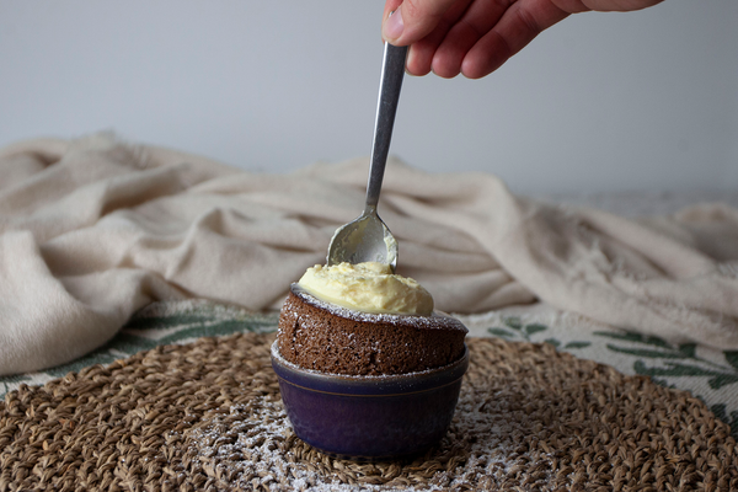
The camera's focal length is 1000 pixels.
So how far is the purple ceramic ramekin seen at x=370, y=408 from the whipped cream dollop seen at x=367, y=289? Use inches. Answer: 2.0 in
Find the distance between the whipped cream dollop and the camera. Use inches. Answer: 16.9 in
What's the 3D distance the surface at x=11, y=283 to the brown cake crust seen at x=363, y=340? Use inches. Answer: 10.5 in
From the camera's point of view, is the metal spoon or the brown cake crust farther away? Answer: the metal spoon
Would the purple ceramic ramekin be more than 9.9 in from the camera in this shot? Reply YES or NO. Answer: YES
